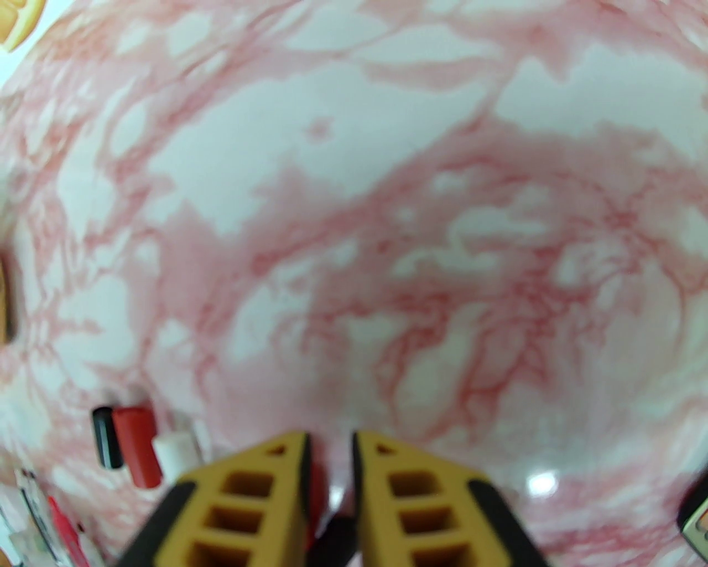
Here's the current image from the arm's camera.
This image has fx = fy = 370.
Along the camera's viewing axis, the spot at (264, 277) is 4.8 in out.
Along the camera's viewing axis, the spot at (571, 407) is 3.5 in out.
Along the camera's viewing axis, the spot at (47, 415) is 6.9 in out.
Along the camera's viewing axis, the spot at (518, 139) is 3.8 in out.
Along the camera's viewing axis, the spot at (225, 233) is 5.0 in out.
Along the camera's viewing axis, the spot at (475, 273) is 3.9 in out.
